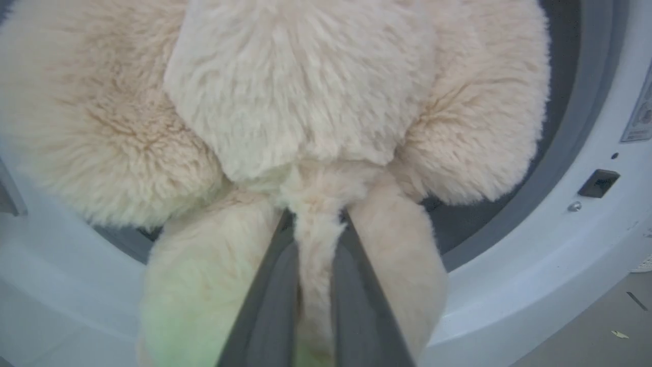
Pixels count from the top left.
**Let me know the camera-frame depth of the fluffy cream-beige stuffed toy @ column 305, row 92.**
About 0.080 m from the camera.

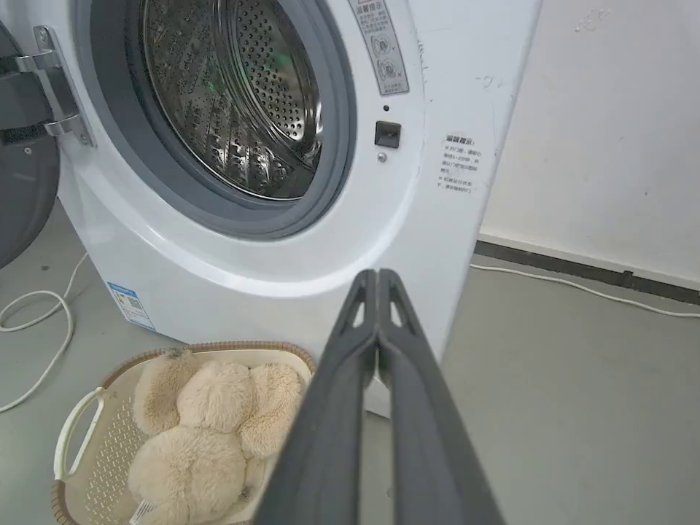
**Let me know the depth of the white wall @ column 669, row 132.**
About 0.627 m from the camera.

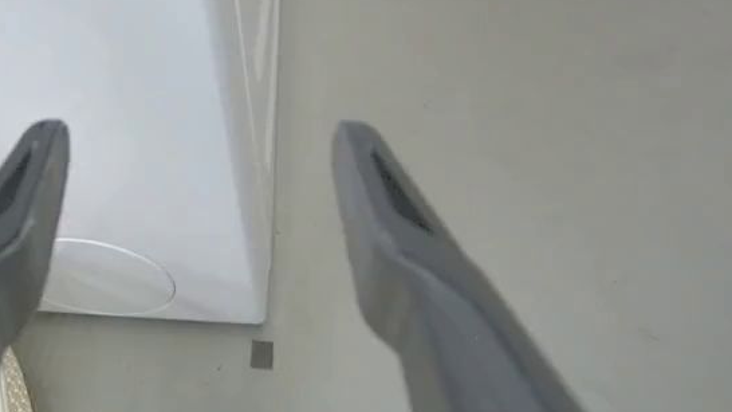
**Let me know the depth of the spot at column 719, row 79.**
About 0.673 m from the camera.

